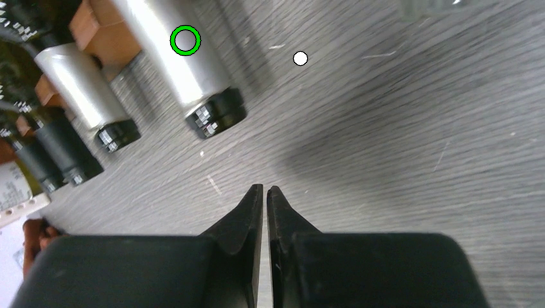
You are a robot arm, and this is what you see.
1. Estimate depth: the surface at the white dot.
12.9 centimetres
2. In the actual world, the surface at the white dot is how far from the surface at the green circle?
5.1 centimetres
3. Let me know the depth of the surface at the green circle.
11.2 centimetres
